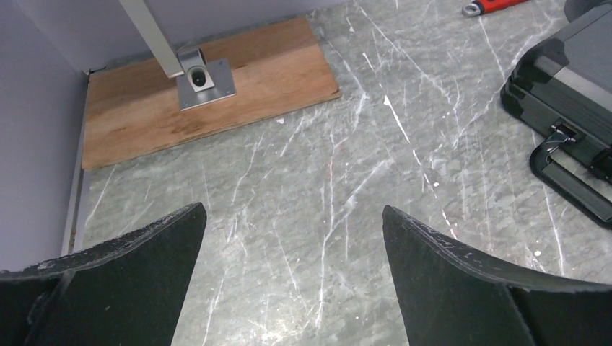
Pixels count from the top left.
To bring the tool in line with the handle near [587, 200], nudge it right.
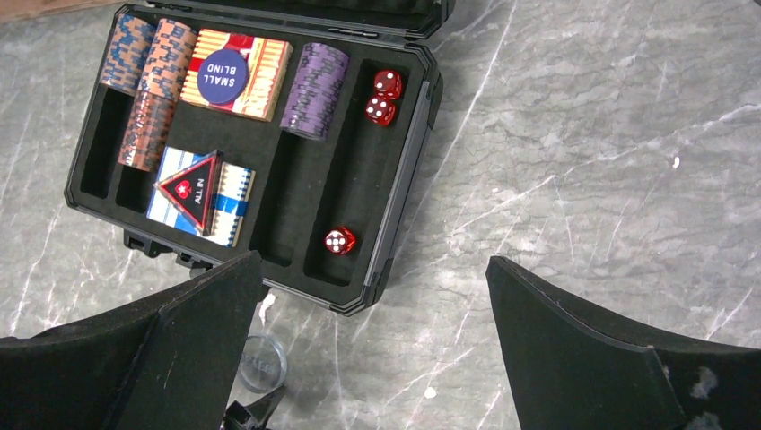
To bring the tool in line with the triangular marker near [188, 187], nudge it left.
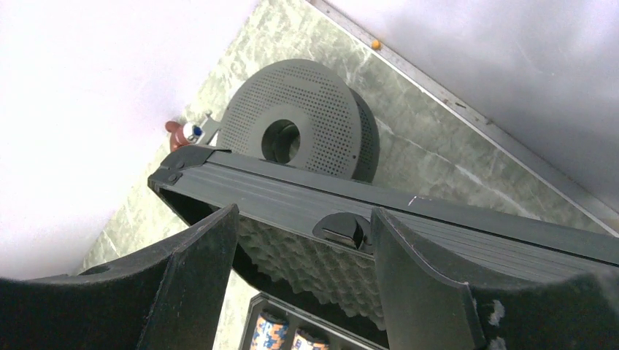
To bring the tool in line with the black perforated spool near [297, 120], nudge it left.
